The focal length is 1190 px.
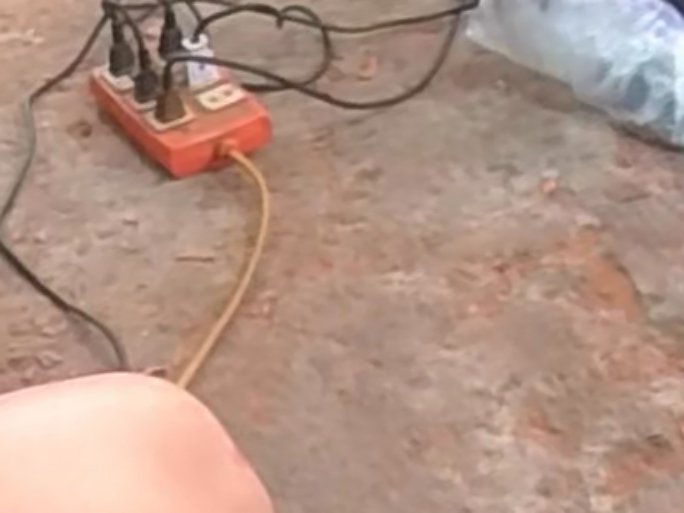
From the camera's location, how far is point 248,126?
40.80 inches

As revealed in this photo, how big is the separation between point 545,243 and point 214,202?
28.0 centimetres

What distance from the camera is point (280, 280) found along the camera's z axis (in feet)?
3.06

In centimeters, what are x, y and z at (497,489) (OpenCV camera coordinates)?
(10.2, 15.2, 78.1)

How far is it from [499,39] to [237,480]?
690 millimetres

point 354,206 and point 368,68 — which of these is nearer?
point 354,206

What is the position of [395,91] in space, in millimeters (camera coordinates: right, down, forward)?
(51, -158, 1132)

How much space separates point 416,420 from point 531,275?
0.565 feet

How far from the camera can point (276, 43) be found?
3.882 ft

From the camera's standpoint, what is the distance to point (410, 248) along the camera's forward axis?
0.96m

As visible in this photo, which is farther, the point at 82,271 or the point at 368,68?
the point at 368,68

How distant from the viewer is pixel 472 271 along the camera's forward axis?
932 millimetres

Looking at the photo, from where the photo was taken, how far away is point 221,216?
0.99 meters

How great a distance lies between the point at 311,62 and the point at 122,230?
29.7 cm

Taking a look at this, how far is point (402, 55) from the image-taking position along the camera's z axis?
45.89 inches

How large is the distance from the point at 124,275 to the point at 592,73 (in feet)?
1.49

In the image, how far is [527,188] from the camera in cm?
100.7

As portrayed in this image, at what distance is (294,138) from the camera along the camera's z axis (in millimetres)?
1072

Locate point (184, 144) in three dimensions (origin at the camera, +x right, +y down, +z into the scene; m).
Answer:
(-0.136, -0.097, 1.022)

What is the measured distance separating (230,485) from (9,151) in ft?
2.12
